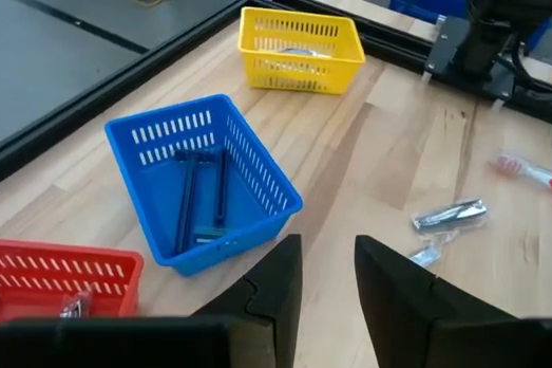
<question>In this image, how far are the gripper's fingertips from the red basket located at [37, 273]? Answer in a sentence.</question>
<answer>Distance is 229 millimetres.</answer>
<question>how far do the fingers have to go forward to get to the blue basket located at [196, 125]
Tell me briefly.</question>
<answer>Approximately 243 millimetres.</answer>
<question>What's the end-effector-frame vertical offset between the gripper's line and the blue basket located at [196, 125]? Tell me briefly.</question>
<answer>4 millimetres up in the tool frame.</answer>
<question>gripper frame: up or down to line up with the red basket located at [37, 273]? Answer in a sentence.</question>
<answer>Go down.</answer>
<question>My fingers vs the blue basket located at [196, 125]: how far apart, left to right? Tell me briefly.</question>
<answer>112 millimetres left.</answer>
